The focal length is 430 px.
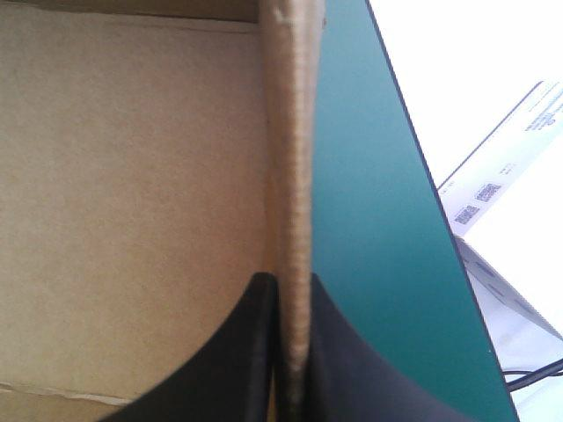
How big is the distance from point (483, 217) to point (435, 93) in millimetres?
103

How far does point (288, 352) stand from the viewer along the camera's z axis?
89mm

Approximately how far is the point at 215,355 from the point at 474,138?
11.47 inches

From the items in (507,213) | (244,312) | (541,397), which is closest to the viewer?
(244,312)

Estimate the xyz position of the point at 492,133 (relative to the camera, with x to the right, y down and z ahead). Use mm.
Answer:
(153, -42, 318)

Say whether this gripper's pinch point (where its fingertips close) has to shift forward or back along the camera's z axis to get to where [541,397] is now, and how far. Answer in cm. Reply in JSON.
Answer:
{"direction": "forward", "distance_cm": 24.4}

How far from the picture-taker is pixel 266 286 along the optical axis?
0.108 m

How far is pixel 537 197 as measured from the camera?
0.252 m

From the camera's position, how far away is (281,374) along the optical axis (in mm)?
92

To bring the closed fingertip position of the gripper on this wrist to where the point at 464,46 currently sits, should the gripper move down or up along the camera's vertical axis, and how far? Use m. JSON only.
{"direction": "up", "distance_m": 0.133}

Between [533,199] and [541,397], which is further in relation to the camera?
[541,397]

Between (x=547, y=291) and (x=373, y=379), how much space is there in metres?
0.237

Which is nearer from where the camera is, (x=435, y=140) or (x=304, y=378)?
(x=304, y=378)

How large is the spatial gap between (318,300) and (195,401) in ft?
0.143

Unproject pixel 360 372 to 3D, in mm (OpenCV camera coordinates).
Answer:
(13, 31, 73)

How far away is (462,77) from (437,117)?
3.2 centimetres

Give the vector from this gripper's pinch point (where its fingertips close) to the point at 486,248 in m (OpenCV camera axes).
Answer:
(0.118, 0.001, 0.130)

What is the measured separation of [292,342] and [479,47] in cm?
28.9

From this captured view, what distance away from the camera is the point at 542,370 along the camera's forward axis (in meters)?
0.359

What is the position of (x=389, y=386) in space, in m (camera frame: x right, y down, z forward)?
(0.017, 0.031, 0.069)

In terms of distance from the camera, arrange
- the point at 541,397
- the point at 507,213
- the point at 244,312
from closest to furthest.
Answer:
the point at 244,312 < the point at 507,213 < the point at 541,397

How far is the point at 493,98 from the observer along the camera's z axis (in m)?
0.313

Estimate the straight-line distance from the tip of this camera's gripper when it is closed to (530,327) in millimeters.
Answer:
316

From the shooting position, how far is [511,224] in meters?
0.252

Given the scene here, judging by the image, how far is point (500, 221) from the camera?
0.827 feet

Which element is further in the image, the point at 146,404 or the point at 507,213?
the point at 507,213

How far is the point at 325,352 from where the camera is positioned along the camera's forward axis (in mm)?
80
